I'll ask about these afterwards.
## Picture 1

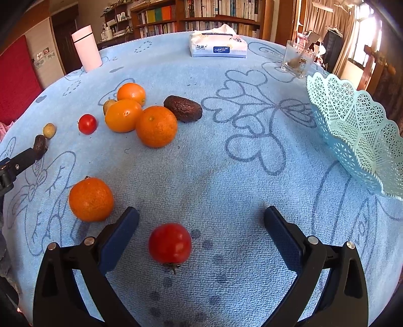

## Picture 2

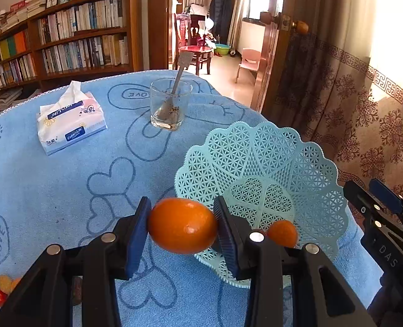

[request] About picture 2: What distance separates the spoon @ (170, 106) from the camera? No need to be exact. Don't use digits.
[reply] Thirty centimetres.
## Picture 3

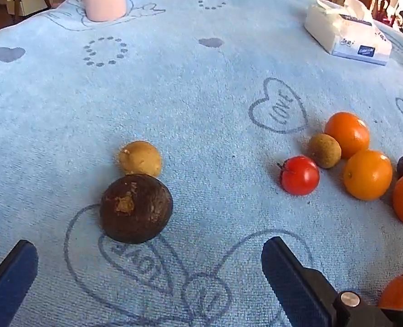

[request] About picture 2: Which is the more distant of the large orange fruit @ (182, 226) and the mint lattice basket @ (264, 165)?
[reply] The mint lattice basket.
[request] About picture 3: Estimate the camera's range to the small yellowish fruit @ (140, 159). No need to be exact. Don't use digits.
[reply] Seventeen centimetres.
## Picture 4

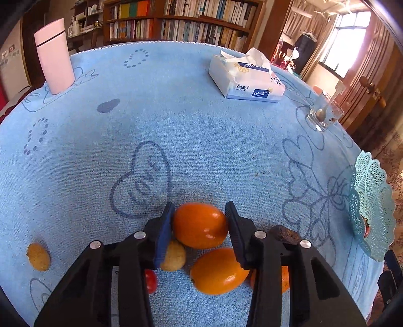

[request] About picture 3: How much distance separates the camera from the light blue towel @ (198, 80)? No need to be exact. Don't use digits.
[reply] Twenty-six centimetres.
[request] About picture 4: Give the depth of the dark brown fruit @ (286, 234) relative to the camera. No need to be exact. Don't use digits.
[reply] Eleven centimetres.
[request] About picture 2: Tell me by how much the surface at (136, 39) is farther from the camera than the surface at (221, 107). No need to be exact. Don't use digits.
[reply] Fifty-five centimetres.
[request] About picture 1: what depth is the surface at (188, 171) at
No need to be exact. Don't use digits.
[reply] Thirteen centimetres.
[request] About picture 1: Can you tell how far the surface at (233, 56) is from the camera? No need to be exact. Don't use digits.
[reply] Twenty-eight centimetres.
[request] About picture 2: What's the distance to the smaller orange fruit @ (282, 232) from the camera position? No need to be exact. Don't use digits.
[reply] Eighteen centimetres.
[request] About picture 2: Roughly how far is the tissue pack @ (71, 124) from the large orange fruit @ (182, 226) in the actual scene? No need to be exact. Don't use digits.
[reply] Twenty-eight centimetres.
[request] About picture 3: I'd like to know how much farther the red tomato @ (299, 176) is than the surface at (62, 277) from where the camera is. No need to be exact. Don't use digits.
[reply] Five centimetres.
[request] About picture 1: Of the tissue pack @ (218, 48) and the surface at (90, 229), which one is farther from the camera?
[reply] The tissue pack @ (218, 48).
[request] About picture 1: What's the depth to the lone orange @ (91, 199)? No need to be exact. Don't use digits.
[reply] Nine centimetres.
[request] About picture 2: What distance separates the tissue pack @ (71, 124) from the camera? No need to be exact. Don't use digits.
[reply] Twenty-six centimetres.
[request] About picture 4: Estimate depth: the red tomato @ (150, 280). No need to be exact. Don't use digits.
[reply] Eight centimetres.
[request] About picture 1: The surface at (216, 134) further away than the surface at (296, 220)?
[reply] Yes.
